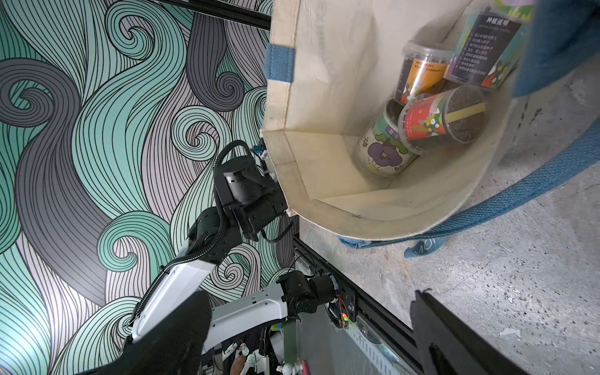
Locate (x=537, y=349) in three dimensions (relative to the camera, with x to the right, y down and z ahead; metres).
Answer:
(0.235, 0.156, 0.213)

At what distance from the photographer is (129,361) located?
0.06 m

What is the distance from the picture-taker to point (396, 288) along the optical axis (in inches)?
14.58

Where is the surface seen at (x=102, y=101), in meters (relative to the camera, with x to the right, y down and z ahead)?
(-0.572, -0.220, 0.590)

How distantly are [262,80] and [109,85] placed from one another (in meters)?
0.45

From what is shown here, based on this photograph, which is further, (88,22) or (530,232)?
(88,22)

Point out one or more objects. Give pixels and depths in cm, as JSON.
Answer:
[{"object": "red-banded jar", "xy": [445, 116], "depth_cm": 22.5}]

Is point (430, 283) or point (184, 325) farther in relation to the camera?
point (430, 283)

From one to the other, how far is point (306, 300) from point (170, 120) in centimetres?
64.2

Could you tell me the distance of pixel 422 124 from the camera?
0.25m

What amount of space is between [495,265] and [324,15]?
344 millimetres

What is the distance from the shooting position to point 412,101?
27.5 cm

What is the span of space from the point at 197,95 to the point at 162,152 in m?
0.20

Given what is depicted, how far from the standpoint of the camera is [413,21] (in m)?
0.27

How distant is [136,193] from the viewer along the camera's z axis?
0.64 metres

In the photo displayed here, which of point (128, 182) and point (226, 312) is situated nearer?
point (226, 312)

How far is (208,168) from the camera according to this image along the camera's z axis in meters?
0.73

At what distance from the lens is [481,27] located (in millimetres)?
208
